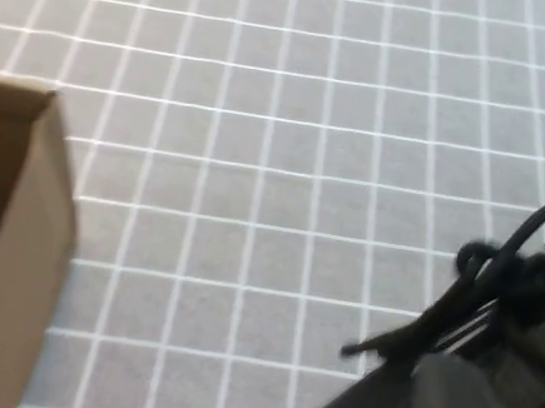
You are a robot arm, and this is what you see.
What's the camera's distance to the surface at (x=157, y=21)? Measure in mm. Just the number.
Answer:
606
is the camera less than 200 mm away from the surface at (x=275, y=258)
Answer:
No
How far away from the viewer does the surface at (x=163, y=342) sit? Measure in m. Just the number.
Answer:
0.440
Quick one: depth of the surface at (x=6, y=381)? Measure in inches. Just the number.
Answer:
14.5
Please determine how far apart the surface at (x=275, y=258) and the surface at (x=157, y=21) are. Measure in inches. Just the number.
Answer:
9.2
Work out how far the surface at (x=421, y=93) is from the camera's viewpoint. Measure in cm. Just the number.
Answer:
58.5
